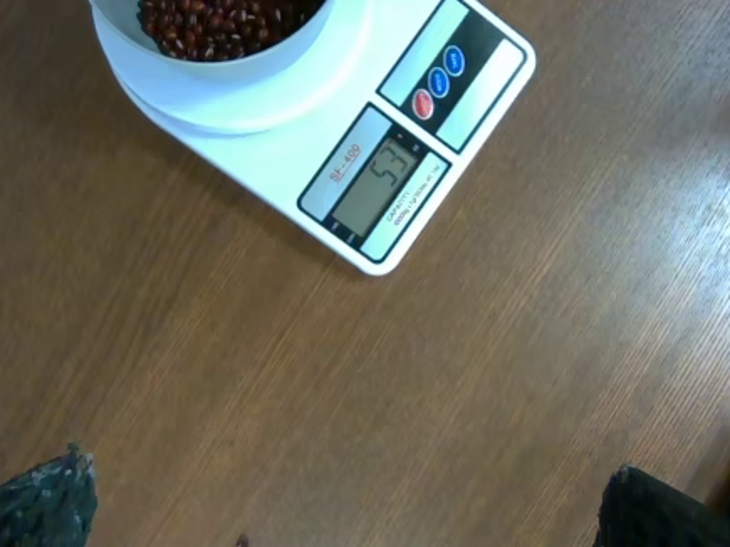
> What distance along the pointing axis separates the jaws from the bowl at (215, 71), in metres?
0.196 m
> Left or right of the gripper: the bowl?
left
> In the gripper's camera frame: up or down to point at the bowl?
up
